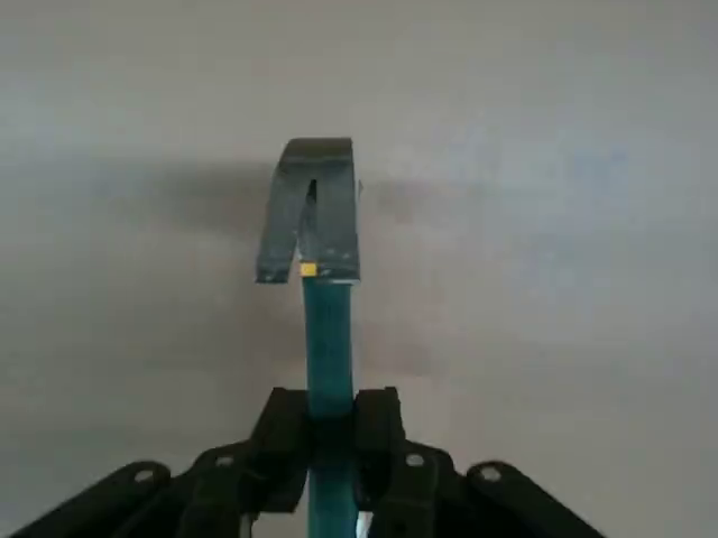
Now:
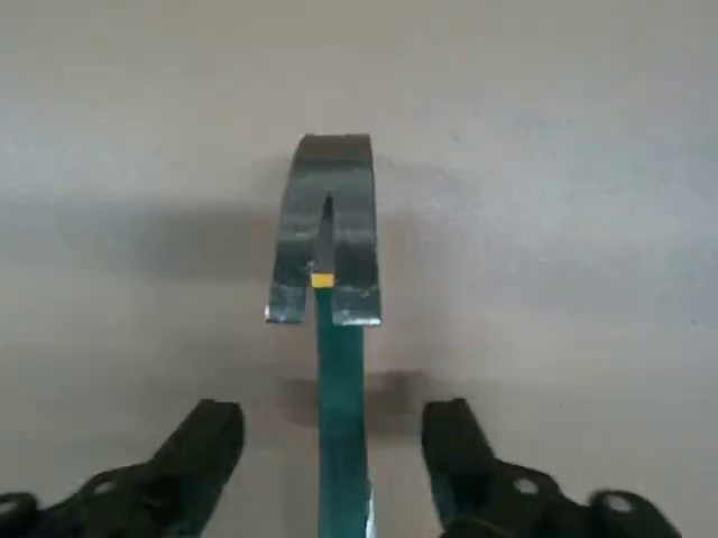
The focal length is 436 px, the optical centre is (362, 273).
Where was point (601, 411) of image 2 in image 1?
[500, 365]
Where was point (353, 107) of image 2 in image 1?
[310, 129]
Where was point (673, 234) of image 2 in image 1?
[557, 231]
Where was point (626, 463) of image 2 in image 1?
[517, 403]
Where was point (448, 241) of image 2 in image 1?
[383, 234]
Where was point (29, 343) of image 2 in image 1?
[63, 309]
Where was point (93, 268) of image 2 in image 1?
[110, 252]
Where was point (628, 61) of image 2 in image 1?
[525, 96]
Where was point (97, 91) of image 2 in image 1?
[109, 113]
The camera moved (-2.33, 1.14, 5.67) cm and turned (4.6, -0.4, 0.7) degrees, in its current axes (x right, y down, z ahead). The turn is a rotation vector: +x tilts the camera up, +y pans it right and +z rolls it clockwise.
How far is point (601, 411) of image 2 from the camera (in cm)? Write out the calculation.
In image 1: (500, 365)
Lens distortion: small
Without the rotation = (500, 365) rotated by (-4.6, 0.4, -0.7) degrees = (508, 401)
Shift in x = 508 - 601 = -93 px
Pixels from centre = 508 - 362 = 146 px
Depth = (focal length · move right - pixels from centre · move ahead) / shift = (436 · (-2.33) - 146 · 5.67) / (-93) = (-1015.88 - 827.82) / (-93) = -1843.7 / (-93) = 19.8 cm
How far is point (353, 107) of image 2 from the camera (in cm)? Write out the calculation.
In image 1: (310, 129)
Lens distortion: small
Without the rotation = (310, 129) rotated by (-4.6, 0.4, -0.7) degrees = (313, 168)
Shift in y = 168 - 107 = 61 px
Pixels from centre = 168 - 273 = -105 px
Depth = (focal length · move down - pixels from centre · move ahead) / shift = (436 · 1.14 - (-105) · 5.67) / 61 = (497.04 - (-595.35)) / 61 = 1092.39 / 61 = 17.9 cm
